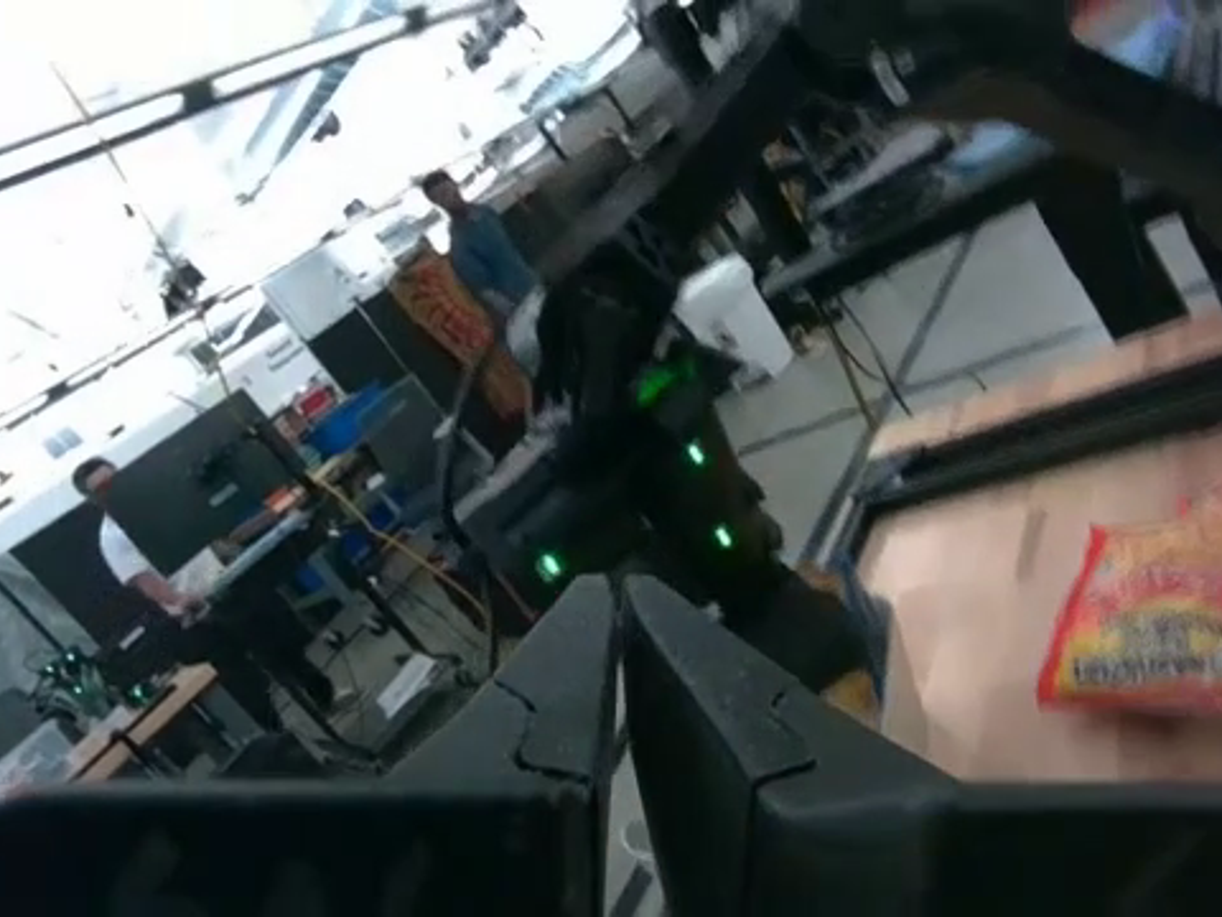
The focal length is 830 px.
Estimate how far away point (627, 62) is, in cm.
509.7
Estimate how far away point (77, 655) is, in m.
2.58
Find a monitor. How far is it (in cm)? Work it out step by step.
Pixel: (192, 487)
Edge pixels: (128, 534), (273, 431)
Size in the image = √((273 − 128)² + (534 − 431)²) = 178 px
Actual size ≈ 61.8 cm
Distance from the camera = focal length × actual size ÷ size in the image = 830 × 61.8 ÷ 178 = 288.2 cm
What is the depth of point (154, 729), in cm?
236.6
